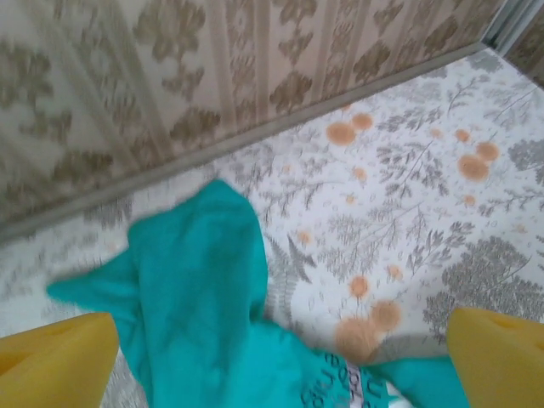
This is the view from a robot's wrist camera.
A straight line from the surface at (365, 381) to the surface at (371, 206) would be 19.9 cm long.
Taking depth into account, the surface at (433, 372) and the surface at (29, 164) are 45.0 cm apart.
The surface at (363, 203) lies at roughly 40.6 cm from the camera.
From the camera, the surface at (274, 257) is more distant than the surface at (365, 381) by 8.8 cm.
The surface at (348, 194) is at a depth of 41.2 cm.
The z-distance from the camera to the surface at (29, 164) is 34.6 cm.
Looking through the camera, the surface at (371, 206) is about 40.6 cm away.
